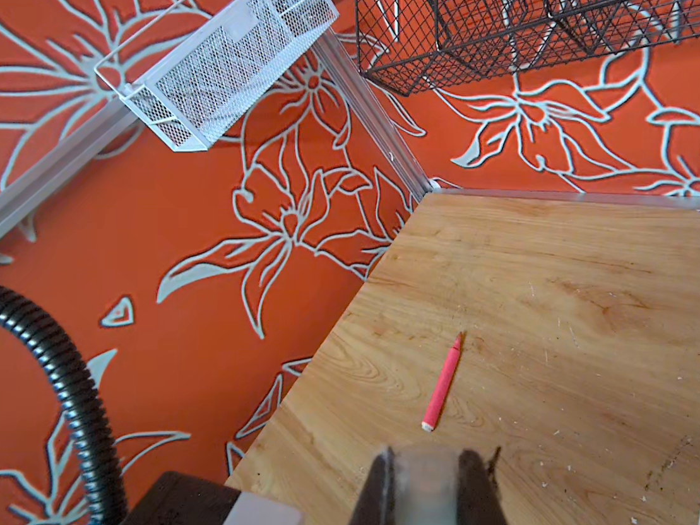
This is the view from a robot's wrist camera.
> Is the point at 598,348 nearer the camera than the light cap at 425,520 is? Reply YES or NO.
NO
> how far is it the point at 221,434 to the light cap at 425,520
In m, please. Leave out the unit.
0.714
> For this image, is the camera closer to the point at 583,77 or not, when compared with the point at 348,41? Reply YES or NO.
YES
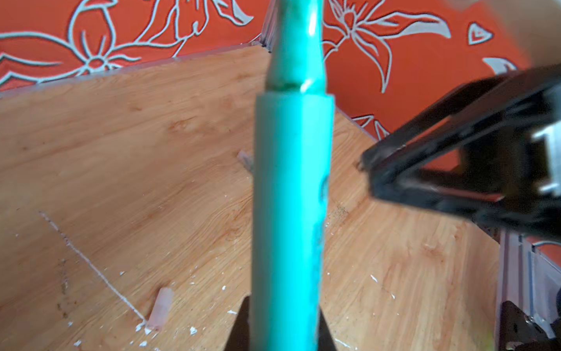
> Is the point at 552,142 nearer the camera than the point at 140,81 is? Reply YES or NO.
YES
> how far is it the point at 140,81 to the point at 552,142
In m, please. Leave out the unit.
0.531
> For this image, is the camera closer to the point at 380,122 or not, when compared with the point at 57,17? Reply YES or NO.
NO
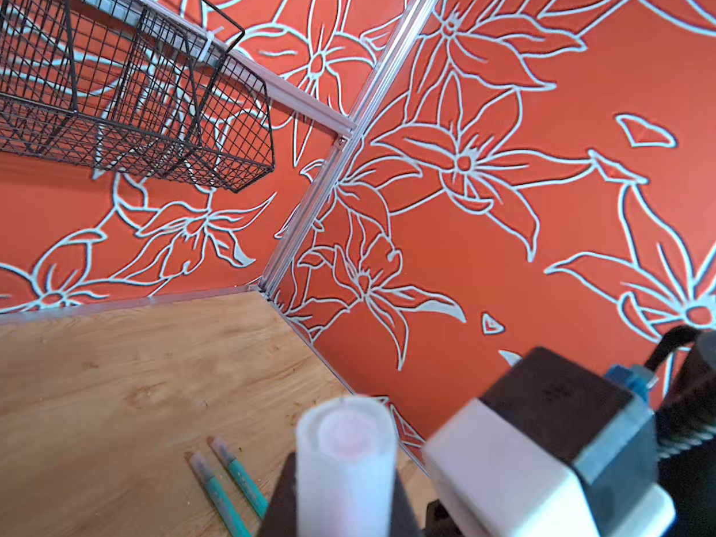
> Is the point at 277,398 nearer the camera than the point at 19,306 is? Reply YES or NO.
NO
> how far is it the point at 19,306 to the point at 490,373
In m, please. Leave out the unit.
0.749
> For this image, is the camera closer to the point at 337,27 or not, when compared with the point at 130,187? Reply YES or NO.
NO
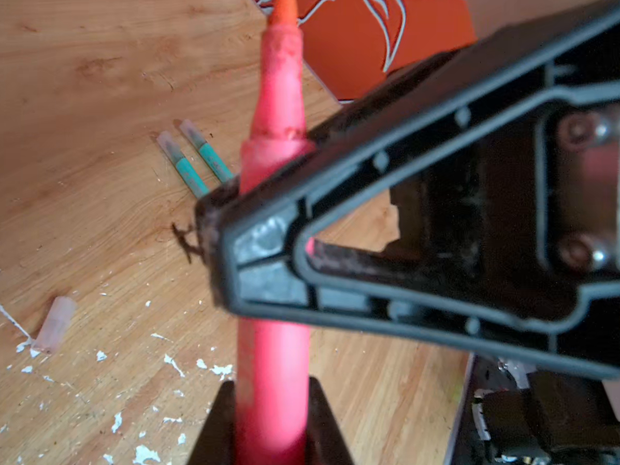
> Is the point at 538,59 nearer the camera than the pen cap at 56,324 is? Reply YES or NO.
YES
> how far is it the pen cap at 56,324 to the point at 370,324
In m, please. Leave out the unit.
0.258
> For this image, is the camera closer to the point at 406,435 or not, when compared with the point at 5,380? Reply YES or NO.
NO
